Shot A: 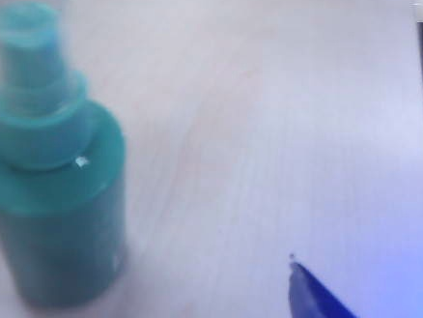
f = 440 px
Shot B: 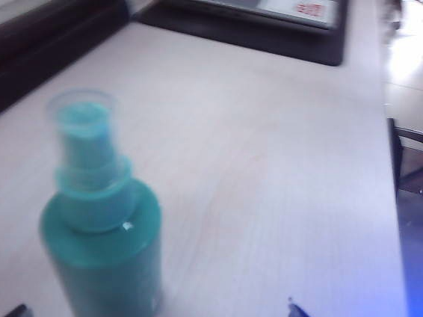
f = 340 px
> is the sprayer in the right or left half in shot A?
Left.
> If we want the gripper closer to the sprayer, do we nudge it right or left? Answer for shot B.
Left.
